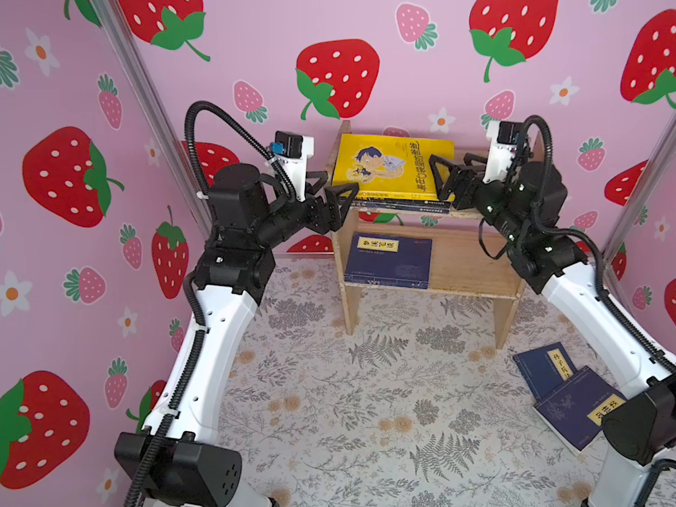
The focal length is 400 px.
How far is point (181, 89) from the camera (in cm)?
89.4
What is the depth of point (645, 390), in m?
0.460
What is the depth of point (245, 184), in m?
0.497
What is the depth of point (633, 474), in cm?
54.9
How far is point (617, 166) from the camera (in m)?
1.059
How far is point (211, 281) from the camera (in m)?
0.508
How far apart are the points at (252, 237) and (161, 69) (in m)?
0.598
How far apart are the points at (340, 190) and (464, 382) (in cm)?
57.4
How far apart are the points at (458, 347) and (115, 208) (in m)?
0.813
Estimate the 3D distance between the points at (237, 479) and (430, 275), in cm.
54.5
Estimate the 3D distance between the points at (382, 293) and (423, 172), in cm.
49.9
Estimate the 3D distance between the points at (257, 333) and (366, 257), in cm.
38.8
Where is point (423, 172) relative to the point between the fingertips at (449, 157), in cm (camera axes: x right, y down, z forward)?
-4.6, 2.4, 0.6
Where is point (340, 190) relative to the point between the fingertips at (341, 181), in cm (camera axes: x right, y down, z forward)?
0.7, 3.2, -6.6
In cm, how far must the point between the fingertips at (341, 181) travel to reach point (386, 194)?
7.9
